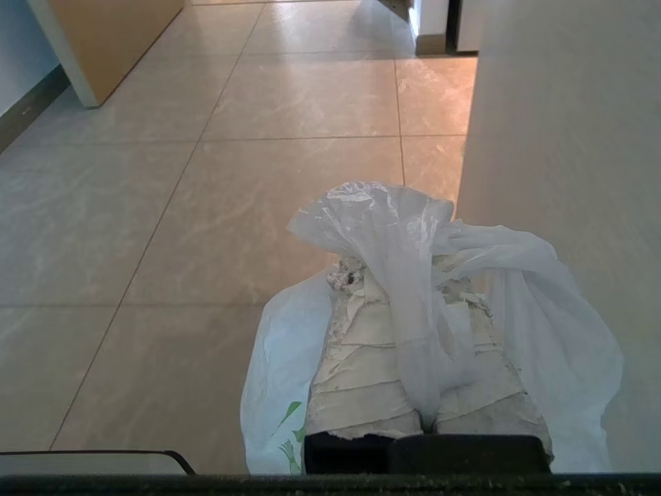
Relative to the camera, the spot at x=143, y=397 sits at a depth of 0.83 m.
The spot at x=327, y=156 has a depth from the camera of 1.31 m.
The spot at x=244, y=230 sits 1.12 m from the camera.
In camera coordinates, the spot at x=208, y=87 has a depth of 1.67 m.
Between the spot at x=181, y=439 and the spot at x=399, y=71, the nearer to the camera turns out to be the spot at x=181, y=439.
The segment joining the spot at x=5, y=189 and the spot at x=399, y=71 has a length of 1.32 m.
